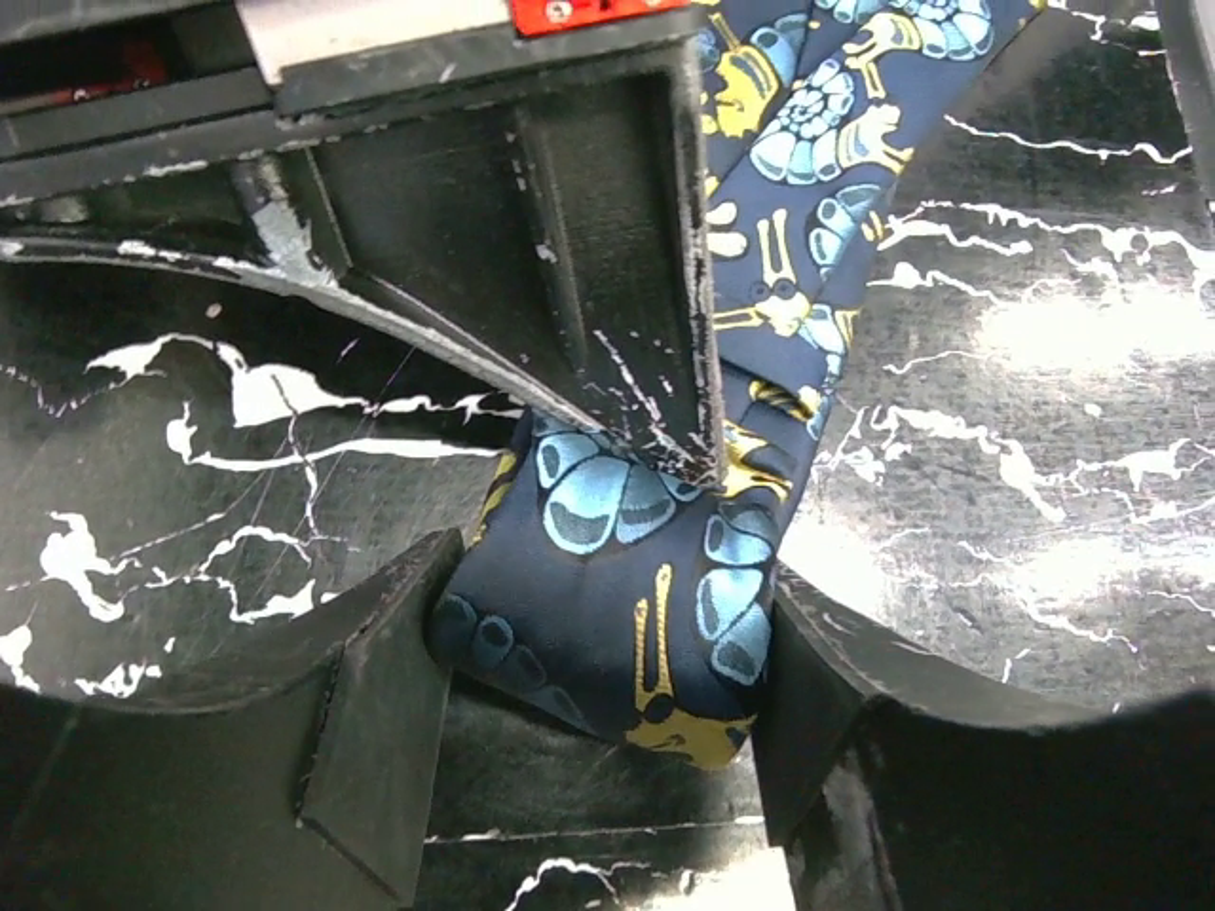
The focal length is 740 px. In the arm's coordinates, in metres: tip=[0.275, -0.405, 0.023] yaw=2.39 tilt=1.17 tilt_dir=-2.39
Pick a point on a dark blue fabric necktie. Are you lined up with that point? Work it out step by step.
Dark blue fabric necktie: at (610, 598)
Spot straight below the gripper: (600, 558)
Error right in the picture ≈ -0.002 m
Error up in the picture ≈ -0.011 m
Picture right, in the arm's axes = (cos(yaw), sin(yaw)) = (cos(2.39), sin(2.39)) = (-0.731, 0.683)
Picture up, in the arm's axes = (-sin(yaw), cos(yaw)) = (-0.683, -0.731)
Move = error right × picture right + error up × picture up = -0.002 × (-0.731, 0.683) + (-0.011) × (-0.683, -0.731) = (0.009, 0.007) m
Target = tip + move = (0.275, -0.405) + (0.009, 0.007) = (0.284, -0.398) m
Distance to move = √(0.009² + 0.007²) = 0.011 m
Lined up (within 0.02 m)? 0.011 < 0.02, so yes
